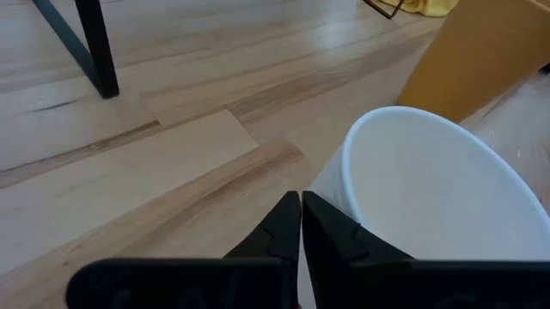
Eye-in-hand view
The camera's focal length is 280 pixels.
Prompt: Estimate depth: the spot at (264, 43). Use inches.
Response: Roughly 11in.

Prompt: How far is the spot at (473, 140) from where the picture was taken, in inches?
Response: Close to 5in.

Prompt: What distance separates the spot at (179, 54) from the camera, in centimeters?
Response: It's about 24cm away.

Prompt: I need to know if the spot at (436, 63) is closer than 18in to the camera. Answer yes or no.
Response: Yes.

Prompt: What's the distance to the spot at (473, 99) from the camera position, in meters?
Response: Its depth is about 0.23m.

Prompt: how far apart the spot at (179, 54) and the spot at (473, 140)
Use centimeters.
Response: Looks like 22cm.

